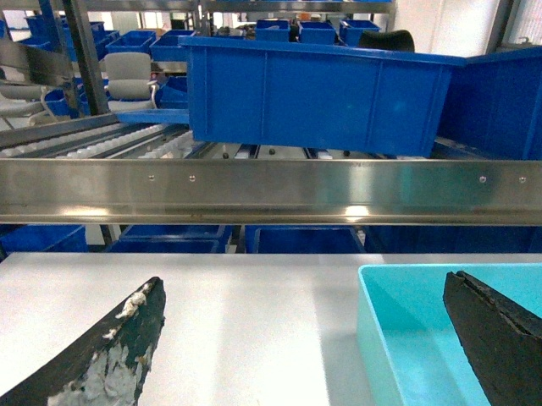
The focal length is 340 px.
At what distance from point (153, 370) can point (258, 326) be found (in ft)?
0.43

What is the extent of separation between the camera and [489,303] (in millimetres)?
84

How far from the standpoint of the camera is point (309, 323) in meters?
0.45

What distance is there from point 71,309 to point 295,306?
0.30 metres

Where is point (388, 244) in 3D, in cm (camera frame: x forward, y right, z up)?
(96.4, 31.2, -9.5)

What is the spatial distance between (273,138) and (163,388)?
1.394ft

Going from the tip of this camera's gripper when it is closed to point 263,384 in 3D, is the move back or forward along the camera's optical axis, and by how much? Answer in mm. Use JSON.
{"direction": "forward", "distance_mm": 270}

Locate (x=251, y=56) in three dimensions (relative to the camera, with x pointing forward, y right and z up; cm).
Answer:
(55.5, -4.2, 25.2)

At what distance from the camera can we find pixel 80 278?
52.3cm

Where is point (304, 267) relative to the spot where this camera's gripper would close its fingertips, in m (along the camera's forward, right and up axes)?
(0.449, 0.035, -0.068)

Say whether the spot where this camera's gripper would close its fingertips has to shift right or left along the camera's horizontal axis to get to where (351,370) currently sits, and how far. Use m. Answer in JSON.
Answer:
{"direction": "right", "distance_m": 0.075}

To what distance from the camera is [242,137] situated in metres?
0.62

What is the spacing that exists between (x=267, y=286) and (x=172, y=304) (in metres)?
0.14

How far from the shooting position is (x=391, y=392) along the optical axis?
0.28m

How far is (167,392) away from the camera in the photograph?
0.36 meters

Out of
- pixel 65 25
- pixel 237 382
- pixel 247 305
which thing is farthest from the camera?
pixel 65 25

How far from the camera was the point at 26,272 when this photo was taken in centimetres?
53.2

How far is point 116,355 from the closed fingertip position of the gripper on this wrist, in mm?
51

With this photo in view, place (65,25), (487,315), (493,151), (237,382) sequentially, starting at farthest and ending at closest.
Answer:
(65,25)
(493,151)
(237,382)
(487,315)

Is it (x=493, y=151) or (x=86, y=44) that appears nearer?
(x=493, y=151)

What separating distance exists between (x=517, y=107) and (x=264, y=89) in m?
0.40

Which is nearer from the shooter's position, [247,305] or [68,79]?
[247,305]

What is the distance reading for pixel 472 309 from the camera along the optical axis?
91 mm

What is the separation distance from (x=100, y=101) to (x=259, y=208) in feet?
3.02

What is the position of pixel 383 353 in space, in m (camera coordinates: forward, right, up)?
(0.295, 0.092, -0.123)

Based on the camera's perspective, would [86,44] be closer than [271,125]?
No

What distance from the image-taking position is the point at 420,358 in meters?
0.39
